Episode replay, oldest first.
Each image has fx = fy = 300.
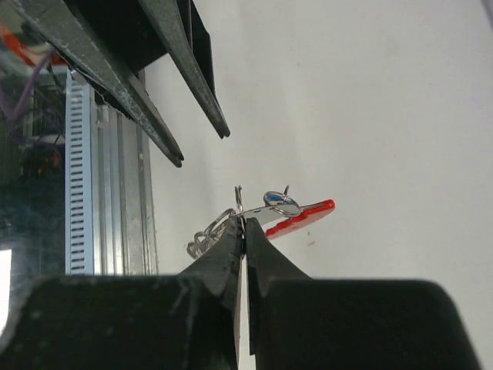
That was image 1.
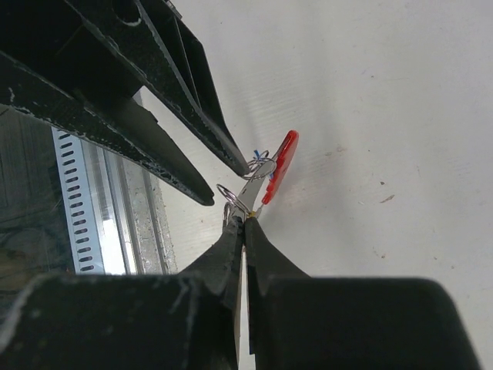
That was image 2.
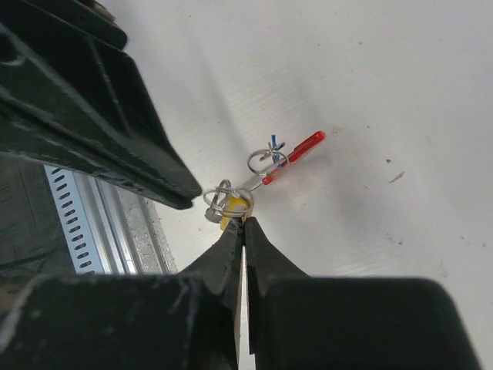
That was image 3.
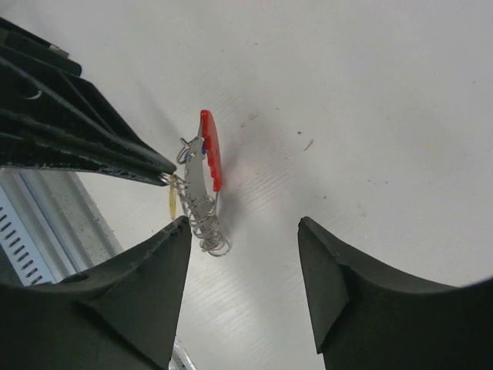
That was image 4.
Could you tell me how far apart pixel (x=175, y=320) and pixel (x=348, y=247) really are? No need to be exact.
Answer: 71 millimeters
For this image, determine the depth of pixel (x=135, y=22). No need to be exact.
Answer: Close to 348 millimeters.
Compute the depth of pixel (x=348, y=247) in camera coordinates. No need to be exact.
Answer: I'd estimate 102 millimeters.
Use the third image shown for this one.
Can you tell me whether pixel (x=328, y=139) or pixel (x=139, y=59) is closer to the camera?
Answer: Pixel (x=328, y=139) is the nearer one.
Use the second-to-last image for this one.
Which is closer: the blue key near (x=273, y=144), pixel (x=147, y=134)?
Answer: It looks like pixel (x=147, y=134) is nearer.
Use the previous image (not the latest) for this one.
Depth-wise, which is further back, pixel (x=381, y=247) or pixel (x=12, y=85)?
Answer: Pixel (x=381, y=247) is deeper.
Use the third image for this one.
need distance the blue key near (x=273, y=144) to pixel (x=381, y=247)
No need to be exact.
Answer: The distance is about 135 millimeters.
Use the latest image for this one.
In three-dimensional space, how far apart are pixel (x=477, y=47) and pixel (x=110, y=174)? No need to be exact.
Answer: roughly 359 millimeters
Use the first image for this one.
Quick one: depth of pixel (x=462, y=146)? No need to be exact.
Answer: 536 millimeters or so.
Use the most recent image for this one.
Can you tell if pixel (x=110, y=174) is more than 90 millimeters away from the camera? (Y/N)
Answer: Y
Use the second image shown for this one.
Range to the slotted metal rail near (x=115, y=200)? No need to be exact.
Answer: Around 355 millimeters.
